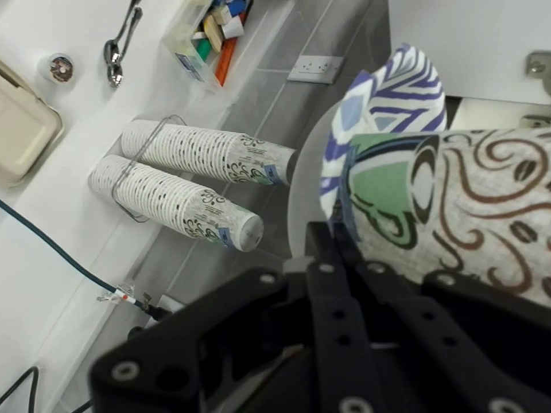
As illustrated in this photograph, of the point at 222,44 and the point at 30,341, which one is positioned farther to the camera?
the point at 222,44

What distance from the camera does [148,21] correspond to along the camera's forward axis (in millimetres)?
840

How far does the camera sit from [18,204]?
711 millimetres

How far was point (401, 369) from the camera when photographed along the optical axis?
0.091 meters

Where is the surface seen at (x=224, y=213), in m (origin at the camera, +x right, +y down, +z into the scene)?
(-0.078, 0.011, 0.641)

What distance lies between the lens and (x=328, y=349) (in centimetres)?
8.6

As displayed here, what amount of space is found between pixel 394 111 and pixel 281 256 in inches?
21.13

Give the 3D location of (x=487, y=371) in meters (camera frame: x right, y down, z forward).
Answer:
(0.038, 0.030, 0.079)

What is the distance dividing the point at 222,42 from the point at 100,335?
70.5cm

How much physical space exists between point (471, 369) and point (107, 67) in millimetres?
846

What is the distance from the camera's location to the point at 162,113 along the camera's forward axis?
0.927 metres

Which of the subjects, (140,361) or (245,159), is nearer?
(140,361)

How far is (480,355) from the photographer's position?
3.36 inches

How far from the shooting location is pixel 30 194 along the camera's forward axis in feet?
2.376

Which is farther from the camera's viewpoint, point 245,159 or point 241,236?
point 245,159

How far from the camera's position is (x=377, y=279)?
124mm

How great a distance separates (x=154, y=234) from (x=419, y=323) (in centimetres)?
82.1

